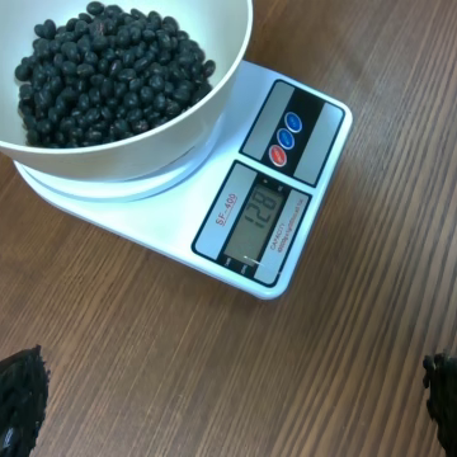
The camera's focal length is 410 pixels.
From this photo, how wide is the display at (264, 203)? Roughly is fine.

21mm

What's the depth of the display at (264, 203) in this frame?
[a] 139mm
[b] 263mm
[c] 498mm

b

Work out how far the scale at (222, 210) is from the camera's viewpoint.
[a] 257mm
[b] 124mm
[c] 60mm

a

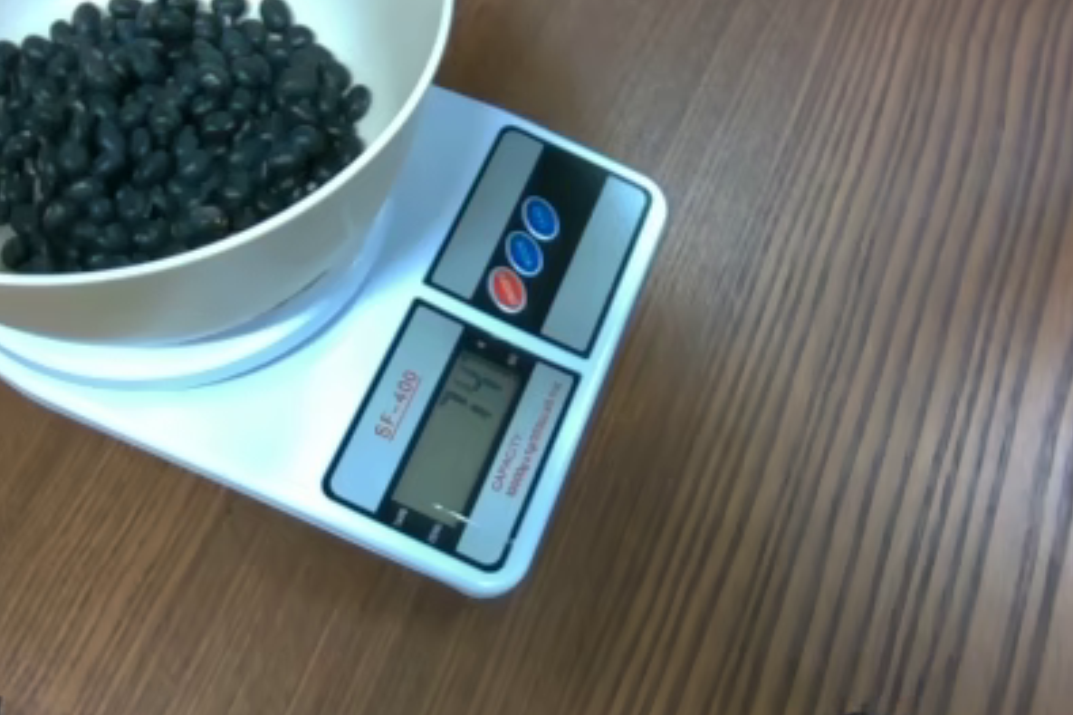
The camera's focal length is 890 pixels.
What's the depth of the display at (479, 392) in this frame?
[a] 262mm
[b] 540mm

a

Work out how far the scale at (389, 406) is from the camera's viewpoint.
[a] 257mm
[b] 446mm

a

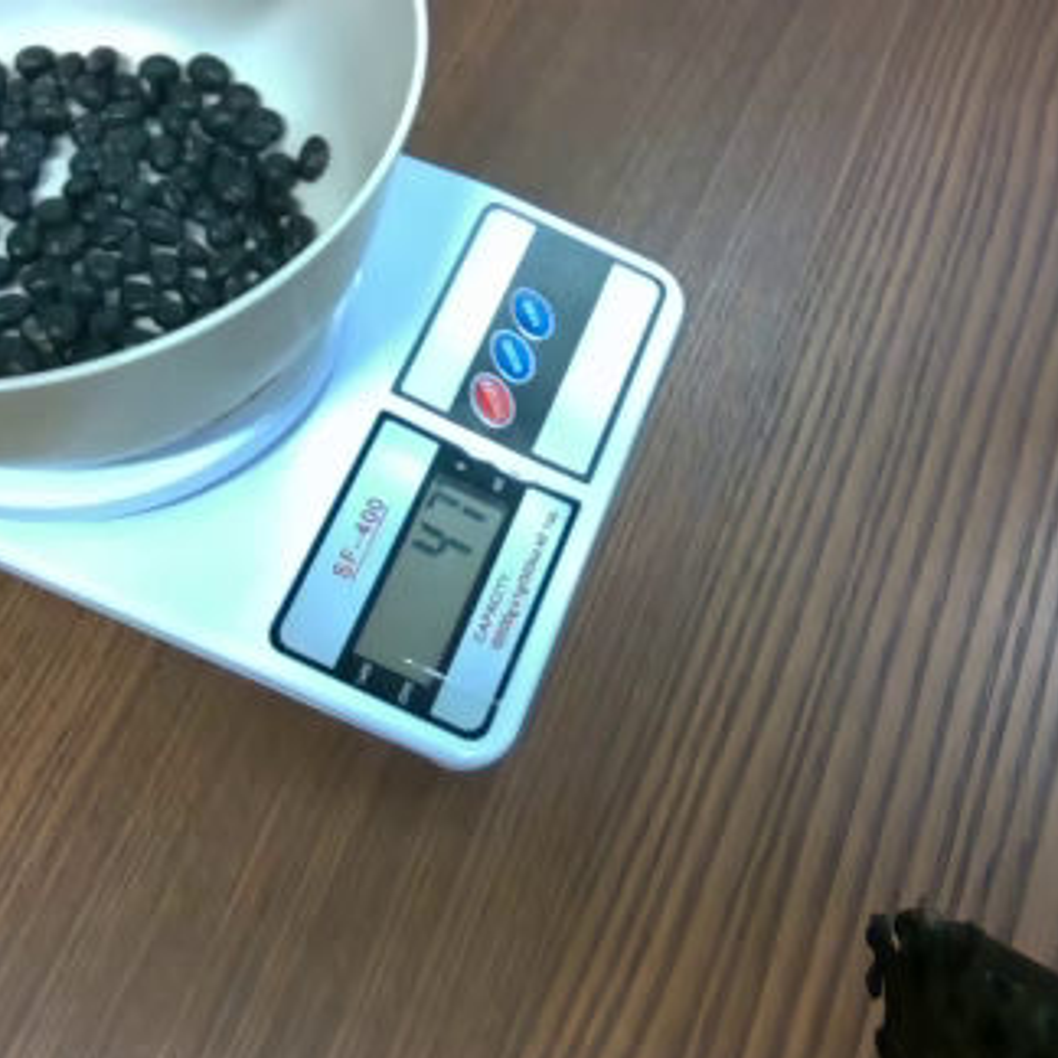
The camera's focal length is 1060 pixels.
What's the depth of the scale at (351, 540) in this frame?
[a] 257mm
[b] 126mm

a

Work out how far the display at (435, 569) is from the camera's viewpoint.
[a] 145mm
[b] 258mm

b

